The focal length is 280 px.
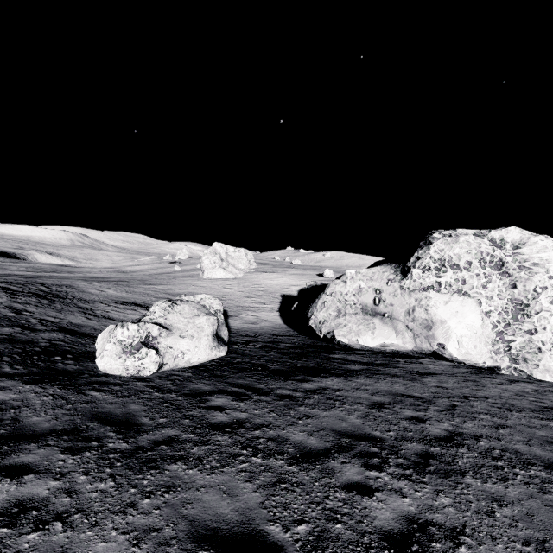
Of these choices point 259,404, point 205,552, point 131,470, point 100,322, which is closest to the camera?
point 205,552

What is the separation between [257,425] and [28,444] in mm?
4579

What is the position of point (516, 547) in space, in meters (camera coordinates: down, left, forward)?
(4.04, -3.58, 4.12)

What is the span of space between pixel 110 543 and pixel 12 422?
419 centimetres

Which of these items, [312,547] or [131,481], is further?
[131,481]

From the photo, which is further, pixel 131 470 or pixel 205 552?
pixel 131 470

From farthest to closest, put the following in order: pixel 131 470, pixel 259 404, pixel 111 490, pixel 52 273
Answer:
1. pixel 52 273
2. pixel 259 404
3. pixel 131 470
4. pixel 111 490

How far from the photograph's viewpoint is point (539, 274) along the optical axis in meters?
12.3

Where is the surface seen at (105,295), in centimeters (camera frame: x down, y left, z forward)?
(215, 1885, 3055)

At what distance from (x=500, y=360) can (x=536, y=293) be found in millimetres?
3596

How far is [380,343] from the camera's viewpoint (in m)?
15.3

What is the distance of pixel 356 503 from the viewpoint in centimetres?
467

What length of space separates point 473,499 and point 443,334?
30.8 feet

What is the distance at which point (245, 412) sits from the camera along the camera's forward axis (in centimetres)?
759

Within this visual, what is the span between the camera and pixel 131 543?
3.54 m

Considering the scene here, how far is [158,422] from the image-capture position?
656 cm

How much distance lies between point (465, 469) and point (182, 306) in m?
11.1

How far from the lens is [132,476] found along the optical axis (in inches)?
185

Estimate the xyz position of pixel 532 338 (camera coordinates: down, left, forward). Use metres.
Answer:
(2.80, -11.60, 12.52)

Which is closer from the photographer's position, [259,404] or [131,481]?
[131,481]

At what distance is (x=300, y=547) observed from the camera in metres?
3.76

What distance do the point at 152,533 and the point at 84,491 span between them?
1.42 metres

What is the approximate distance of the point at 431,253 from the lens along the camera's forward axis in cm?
1474
